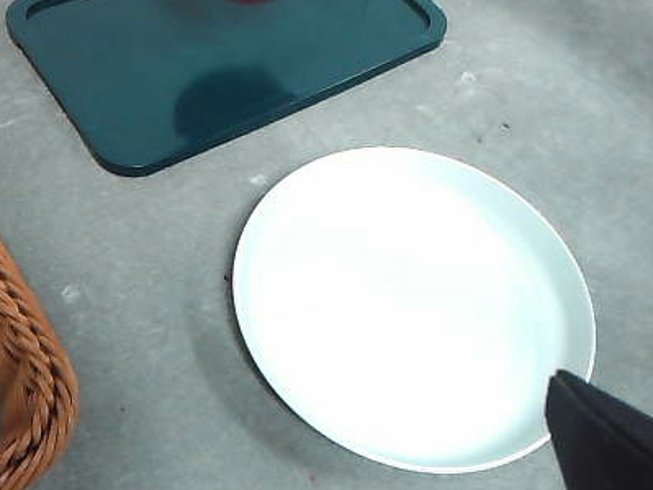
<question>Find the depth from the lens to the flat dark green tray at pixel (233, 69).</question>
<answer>46.9 centimeters</answer>
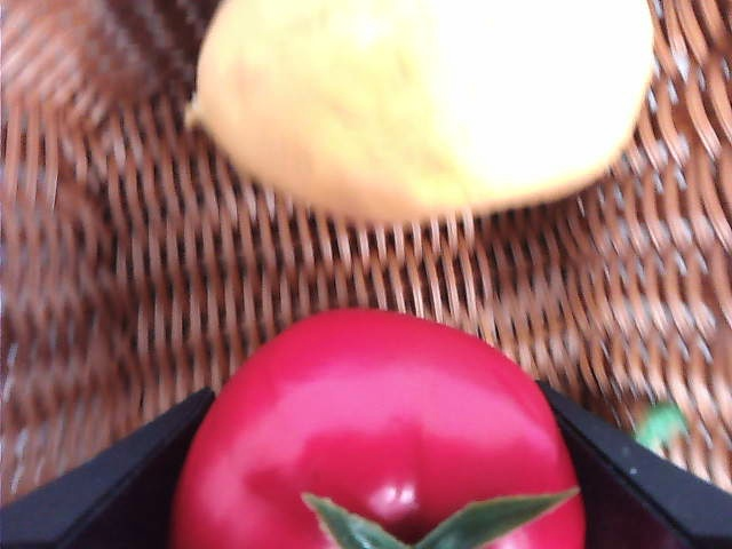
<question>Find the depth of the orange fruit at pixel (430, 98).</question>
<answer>8.9 centimeters</answer>
